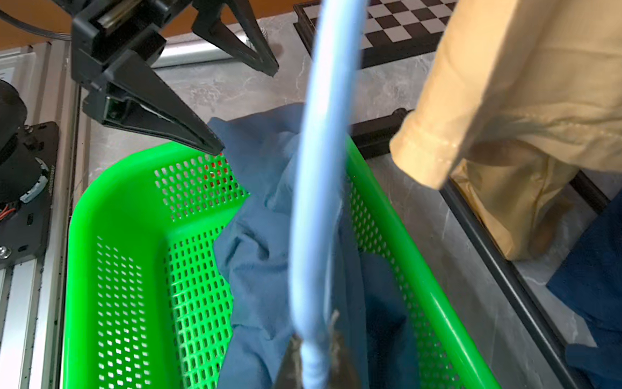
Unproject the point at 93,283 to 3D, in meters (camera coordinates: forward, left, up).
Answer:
(0.301, 0.172, -0.064)

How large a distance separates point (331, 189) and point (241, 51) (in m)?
0.250

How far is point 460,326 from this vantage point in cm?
27.3

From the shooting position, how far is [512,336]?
36.4cm

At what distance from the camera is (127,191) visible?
359 mm

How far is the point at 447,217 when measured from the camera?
0.430m

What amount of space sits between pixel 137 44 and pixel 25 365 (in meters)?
0.316

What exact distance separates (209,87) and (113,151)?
0.162 metres

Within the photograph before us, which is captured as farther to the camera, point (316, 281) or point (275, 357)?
point (275, 357)

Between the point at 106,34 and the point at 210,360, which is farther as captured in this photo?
the point at 210,360

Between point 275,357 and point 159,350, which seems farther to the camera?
point 159,350

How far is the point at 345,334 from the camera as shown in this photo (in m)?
0.218

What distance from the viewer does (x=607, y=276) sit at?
36.4 cm

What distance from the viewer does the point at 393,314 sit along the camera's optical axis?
0.301m

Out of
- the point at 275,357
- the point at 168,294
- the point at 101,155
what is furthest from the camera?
the point at 101,155

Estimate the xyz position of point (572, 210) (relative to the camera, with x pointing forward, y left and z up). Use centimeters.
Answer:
(43.2, -31.3, -1.5)

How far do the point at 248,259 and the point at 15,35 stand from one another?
60.0 cm

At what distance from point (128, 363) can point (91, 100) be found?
204 millimetres

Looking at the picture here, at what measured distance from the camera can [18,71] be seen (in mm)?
579

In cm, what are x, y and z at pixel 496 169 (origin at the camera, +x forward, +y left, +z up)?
(30.1, -15.6, 2.1)

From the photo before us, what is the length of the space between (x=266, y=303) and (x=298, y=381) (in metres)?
0.263

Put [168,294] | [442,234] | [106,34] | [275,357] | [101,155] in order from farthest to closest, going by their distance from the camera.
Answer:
[101,155] > [442,234] > [168,294] > [275,357] > [106,34]

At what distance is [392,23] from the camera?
1.917 ft
